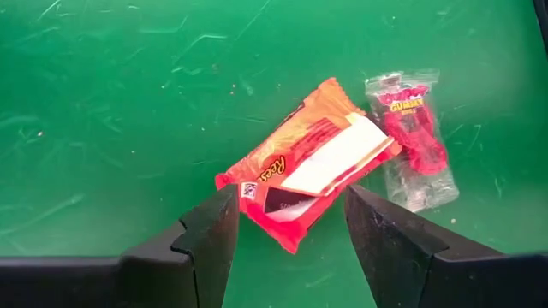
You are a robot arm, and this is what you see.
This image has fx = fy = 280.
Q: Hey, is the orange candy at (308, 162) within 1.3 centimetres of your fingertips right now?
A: nope
